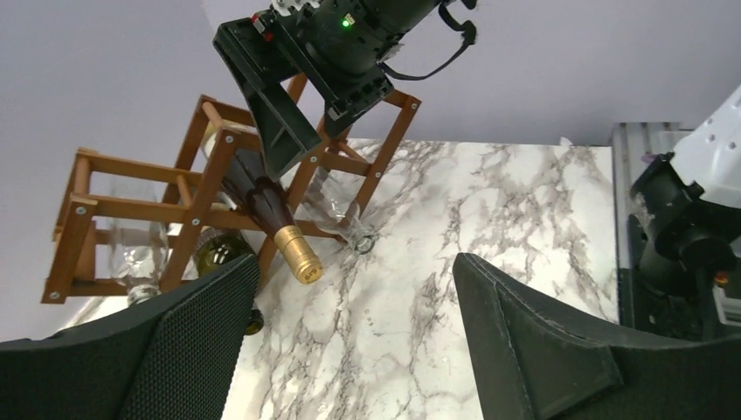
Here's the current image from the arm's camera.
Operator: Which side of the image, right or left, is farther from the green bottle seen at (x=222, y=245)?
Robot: Right
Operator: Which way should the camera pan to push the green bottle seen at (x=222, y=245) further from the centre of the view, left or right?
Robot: Right
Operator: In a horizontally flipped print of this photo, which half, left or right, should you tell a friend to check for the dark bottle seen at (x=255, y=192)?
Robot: Right
